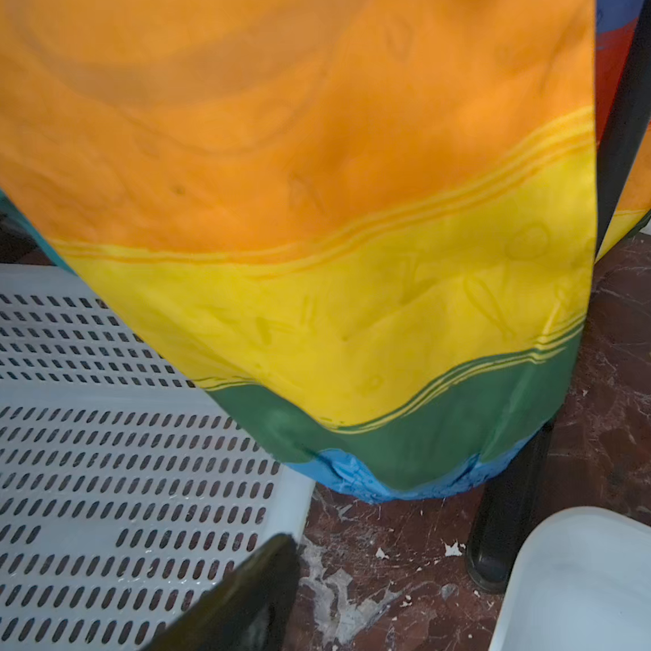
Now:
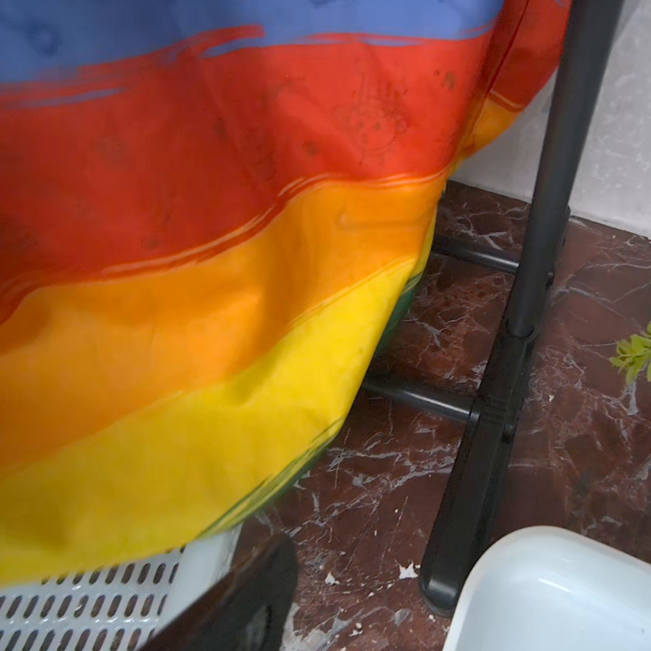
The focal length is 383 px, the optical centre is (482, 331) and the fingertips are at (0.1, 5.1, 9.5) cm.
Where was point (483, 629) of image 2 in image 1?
[530, 605]
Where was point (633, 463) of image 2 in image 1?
out of view
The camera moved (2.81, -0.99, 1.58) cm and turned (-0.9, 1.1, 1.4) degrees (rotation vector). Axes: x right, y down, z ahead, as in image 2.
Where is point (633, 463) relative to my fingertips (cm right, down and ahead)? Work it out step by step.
Same point in image 1: out of view, so can't triangulate
Depth by eye: about 30.9 cm
Right of the camera: about 12.2 cm
Down from the camera: about 10.0 cm
From the fingertips = (right, down, depth) - fingertips = (12.2, 10.0, 30.9) - (0.1, 5.1, 9.5) = (12.1, 4.9, 21.4) cm
Is that point where the fingertips would close? no
